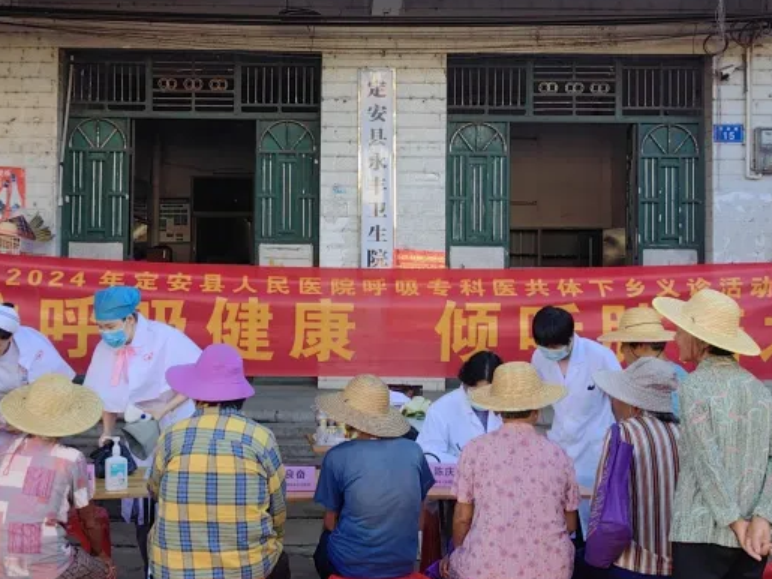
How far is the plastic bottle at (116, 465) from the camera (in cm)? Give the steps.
Opposite edges: (115, 439), (115, 491)
True size ≈ 24.3 cm
Size in the image = 491 − 439 = 52 px
Focal length ≈ 1110 px
Depth = focal length × true size / size in the image = 1110 × 24.3 / 52 = 518.7 cm
